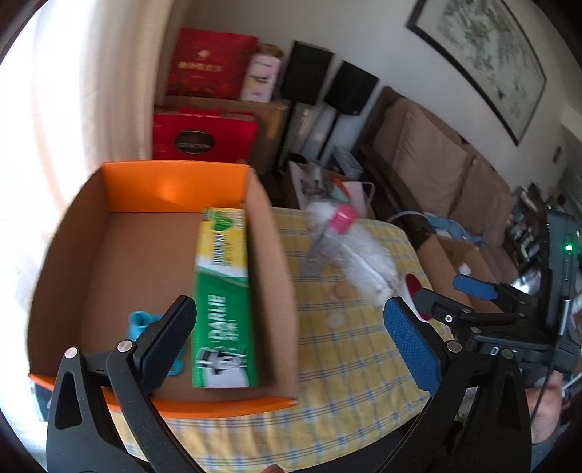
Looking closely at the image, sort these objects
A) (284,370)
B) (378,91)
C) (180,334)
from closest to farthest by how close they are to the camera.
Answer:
(180,334) < (284,370) < (378,91)

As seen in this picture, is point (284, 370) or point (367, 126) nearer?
point (284, 370)

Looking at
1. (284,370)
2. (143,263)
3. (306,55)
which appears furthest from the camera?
(306,55)

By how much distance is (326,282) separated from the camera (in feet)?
1.104

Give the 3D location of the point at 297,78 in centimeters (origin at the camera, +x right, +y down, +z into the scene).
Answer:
(3.0, -53.1, 63.4)

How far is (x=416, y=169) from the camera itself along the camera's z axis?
900 mm

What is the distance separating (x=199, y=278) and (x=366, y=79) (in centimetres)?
93.3

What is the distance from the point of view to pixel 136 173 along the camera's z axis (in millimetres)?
261

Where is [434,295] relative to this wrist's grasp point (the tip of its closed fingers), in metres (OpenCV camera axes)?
(0.110, 0.012, 0.008)

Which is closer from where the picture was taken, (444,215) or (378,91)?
(378,91)

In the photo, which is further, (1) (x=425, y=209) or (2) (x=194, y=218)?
(1) (x=425, y=209)

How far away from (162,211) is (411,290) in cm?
44.2

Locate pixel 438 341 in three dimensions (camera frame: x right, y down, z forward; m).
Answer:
(0.057, 0.041, 0.065)

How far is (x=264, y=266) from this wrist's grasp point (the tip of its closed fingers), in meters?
0.128

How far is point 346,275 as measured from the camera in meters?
0.350

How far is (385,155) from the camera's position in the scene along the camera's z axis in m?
0.986

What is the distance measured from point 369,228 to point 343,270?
0.164 meters

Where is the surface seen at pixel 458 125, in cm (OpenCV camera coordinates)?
(114.0, -73.1, 105.0)

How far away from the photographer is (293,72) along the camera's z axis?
614 mm

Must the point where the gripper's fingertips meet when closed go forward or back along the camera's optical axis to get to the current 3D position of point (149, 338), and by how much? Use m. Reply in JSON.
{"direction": "back", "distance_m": 0.064}

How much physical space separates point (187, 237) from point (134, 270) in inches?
3.71

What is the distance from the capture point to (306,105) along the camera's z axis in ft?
3.158

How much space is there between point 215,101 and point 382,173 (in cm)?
67.7

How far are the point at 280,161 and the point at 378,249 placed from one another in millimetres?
776

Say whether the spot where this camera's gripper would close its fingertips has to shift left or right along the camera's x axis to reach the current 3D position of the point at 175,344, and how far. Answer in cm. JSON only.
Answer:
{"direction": "left", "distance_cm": 4.8}

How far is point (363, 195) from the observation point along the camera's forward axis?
89.8cm

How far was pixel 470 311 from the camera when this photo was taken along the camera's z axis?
10.6 centimetres
